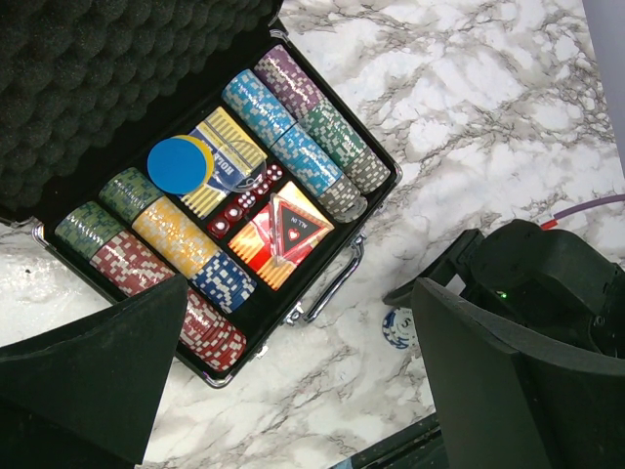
the striped card box at <232, 147>/the surface at <28, 153> farther from lens:
The striped card box at <232, 147>
closest to lens, the surface at <490, 342> or the blue disc at <177, 164>:
The surface at <490, 342>
viewer distance to the surface at <428, 400>:
0.46 m
the red-yellow card box at <262, 252> observed depth:
0.37 m
shallower of the surface at <528, 275> and the surface at <238, 213>:
The surface at <528, 275>
measured depth of the surface at <314, 347>:
0.41 m
the surface at <313, 236> depth (from camera):
0.38 m
